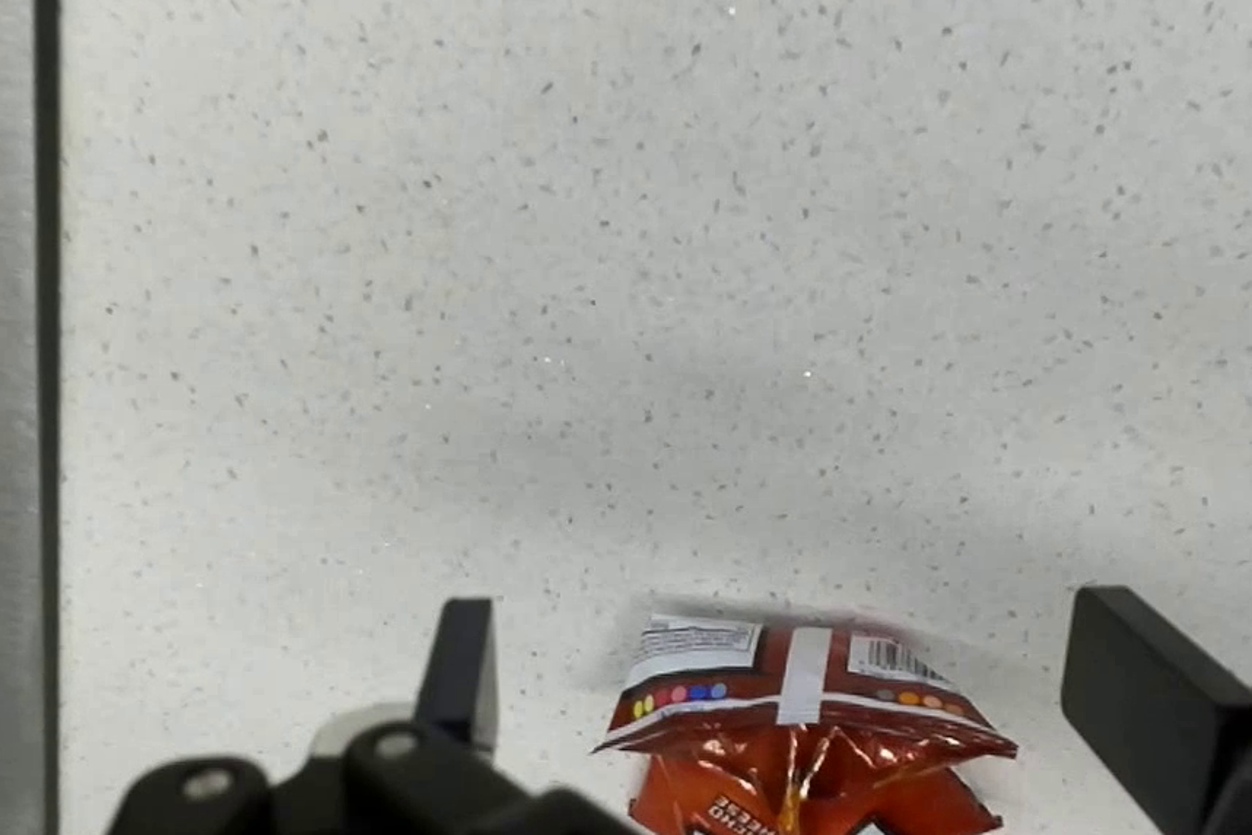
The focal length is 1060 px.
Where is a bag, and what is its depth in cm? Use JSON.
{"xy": [749, 759], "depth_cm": 31.2}
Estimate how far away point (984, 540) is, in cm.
34.4
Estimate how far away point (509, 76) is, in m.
0.283
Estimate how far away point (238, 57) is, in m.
0.287
